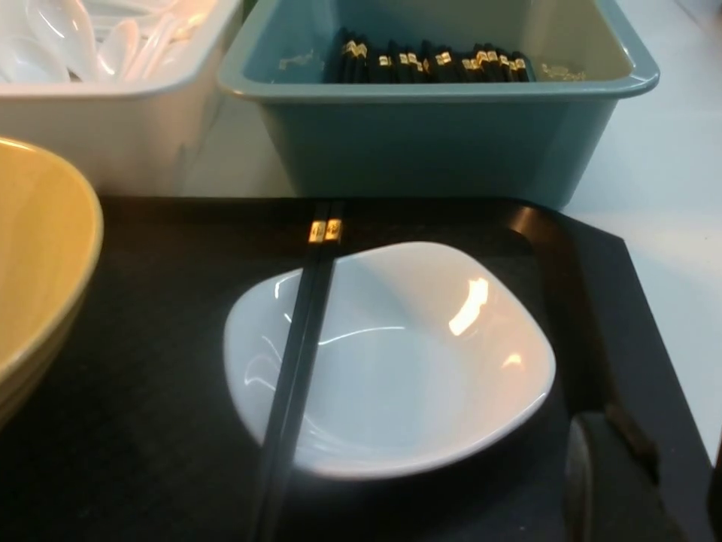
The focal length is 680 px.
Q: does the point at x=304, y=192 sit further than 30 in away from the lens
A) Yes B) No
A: B)
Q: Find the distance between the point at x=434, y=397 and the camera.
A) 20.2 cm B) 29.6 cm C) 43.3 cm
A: B)
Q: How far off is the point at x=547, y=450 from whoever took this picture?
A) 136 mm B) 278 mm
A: B)
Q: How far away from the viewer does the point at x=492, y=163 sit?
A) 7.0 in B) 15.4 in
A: B)
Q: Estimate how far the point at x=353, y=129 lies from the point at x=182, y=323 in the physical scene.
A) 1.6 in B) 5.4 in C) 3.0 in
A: B)
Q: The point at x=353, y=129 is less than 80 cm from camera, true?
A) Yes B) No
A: A)
